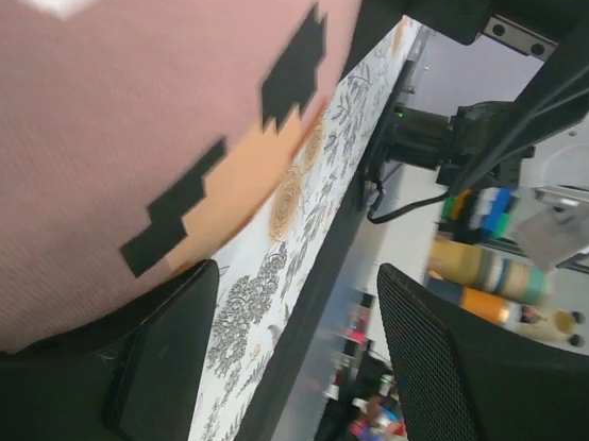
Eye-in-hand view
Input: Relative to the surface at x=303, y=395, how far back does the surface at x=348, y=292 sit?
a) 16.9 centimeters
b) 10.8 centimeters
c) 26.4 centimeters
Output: b
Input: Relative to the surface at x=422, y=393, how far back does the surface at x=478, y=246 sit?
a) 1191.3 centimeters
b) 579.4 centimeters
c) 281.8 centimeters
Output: c
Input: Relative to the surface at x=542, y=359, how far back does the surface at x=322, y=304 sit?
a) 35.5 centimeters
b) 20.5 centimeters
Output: a
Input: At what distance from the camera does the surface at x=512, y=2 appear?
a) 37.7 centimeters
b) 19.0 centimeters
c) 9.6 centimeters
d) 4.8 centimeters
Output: b
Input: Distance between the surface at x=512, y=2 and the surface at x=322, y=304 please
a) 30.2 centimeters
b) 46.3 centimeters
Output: a
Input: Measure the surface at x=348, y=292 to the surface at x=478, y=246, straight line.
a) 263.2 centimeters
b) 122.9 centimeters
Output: a
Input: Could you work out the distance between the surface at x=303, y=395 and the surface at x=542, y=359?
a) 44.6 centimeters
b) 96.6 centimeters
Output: a
